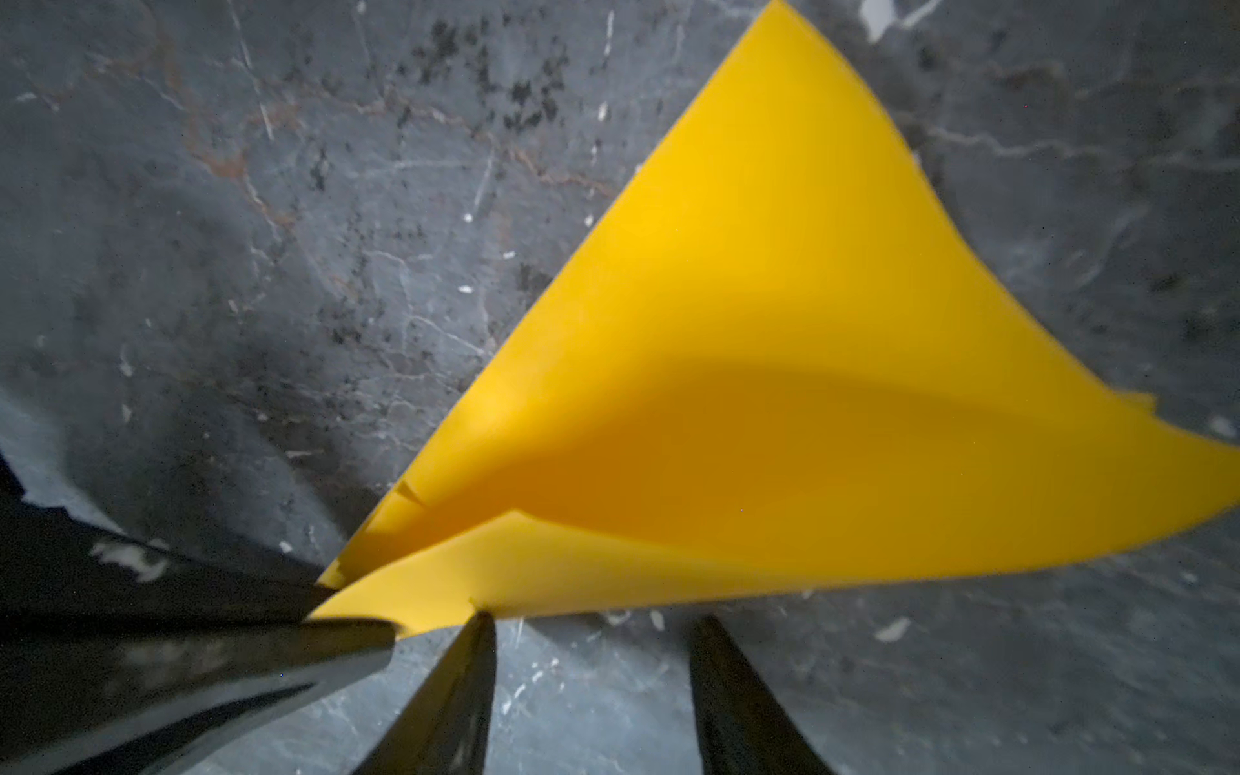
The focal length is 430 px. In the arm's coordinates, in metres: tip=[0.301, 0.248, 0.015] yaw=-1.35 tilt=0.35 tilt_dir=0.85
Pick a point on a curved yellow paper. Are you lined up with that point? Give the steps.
Curved yellow paper: at (772, 402)
Going straight down, the gripper lands at: (593, 616)
Error right in the image ≈ 0.034 m
Error up in the image ≈ 0.051 m
Image right, in the arm's axes = (cos(yaw), sin(yaw)) = (cos(-1.35), sin(-1.35)) = (0.219, -0.976)
Image up, in the arm's axes = (-sin(yaw), cos(yaw)) = (0.976, 0.219)
Move = error right × image right + error up × image up = 0.034 × (0.219, -0.976) + 0.051 × (0.976, 0.219) = (0.057, -0.022) m
Goal = tip + move = (0.301, 0.248) + (0.057, -0.022) = (0.358, 0.226) m
Distance to move = √(0.057² + (-0.022)²) = 0.061 m
Lined up (within 0.02 m)? 0.061 ≥ 0.02, so no
